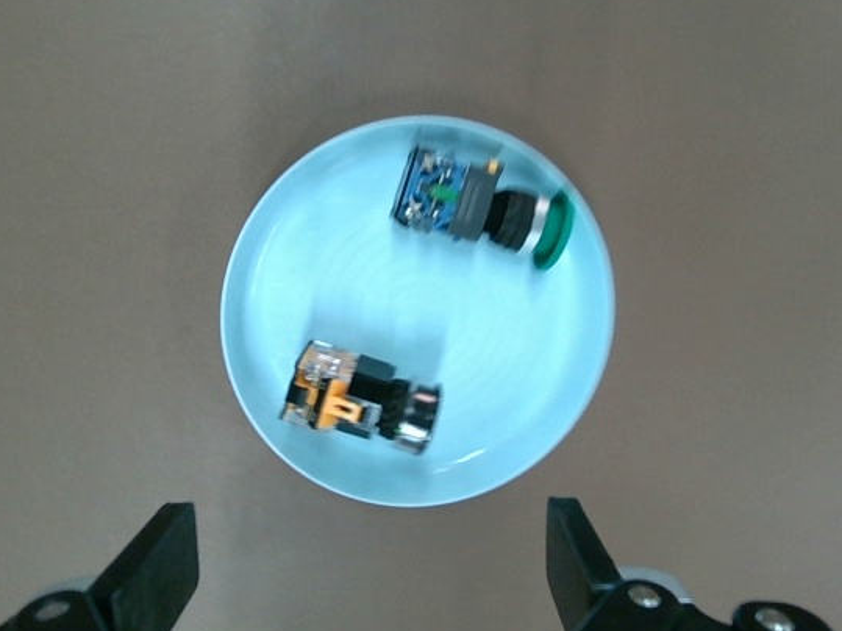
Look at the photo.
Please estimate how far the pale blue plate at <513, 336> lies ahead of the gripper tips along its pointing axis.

14.4 centimeters

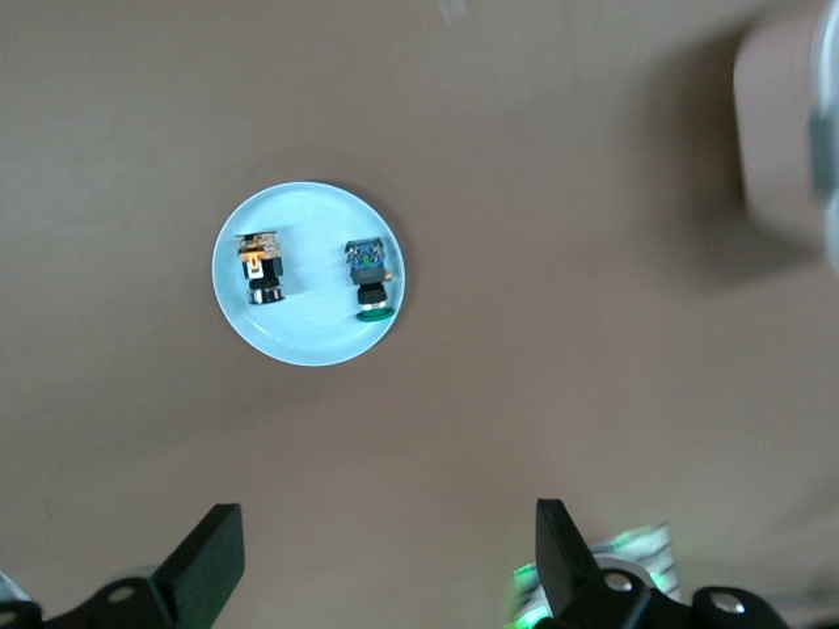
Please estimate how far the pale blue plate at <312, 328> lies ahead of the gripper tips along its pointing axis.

36.6 centimeters

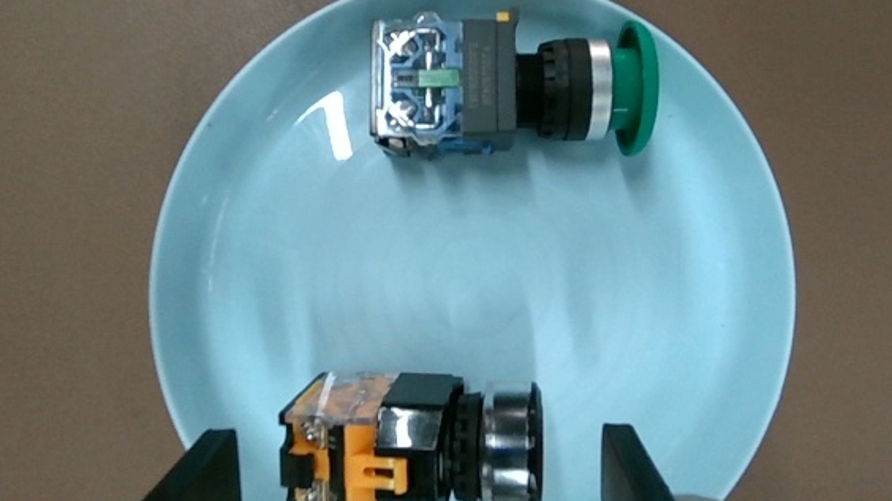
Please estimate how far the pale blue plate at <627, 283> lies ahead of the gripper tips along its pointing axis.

3.2 centimeters

